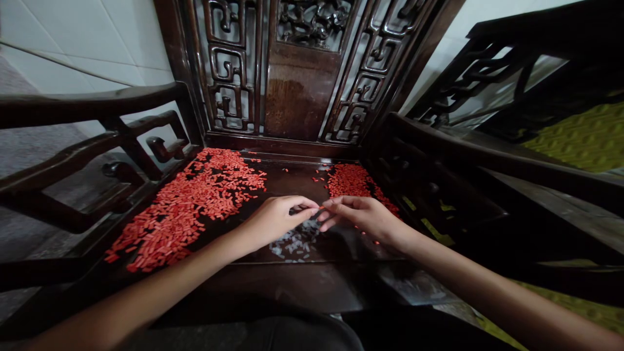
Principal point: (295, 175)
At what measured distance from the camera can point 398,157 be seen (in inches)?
16.23

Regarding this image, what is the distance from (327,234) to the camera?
1.032ft

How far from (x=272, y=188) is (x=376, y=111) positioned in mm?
423

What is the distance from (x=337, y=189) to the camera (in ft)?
1.410

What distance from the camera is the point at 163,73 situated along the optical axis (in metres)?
0.417

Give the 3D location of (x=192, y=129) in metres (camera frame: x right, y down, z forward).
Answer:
(-0.296, -0.175, 0.437)

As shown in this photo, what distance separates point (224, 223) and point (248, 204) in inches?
2.67

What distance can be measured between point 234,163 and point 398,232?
43.3 cm

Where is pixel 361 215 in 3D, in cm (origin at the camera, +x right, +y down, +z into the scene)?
(9.9, 8.0, 22.8)

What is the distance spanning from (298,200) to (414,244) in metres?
0.166

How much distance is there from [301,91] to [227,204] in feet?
1.345

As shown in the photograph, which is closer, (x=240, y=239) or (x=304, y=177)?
(x=240, y=239)

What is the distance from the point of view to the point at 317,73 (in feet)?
1.210

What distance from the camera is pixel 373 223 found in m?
0.213

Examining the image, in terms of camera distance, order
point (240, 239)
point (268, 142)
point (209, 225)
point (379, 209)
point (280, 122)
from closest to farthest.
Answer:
point (240, 239)
point (379, 209)
point (209, 225)
point (280, 122)
point (268, 142)

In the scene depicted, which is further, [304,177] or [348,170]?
[348,170]

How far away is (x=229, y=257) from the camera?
0.192 m

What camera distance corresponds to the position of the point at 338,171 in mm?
505

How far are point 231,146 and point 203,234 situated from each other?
360 mm

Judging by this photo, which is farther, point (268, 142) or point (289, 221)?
point (268, 142)

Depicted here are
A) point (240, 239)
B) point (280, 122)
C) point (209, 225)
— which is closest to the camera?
point (240, 239)

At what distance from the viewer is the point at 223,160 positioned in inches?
18.11

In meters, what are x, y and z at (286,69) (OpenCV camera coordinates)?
(-0.021, -0.330, 0.360)
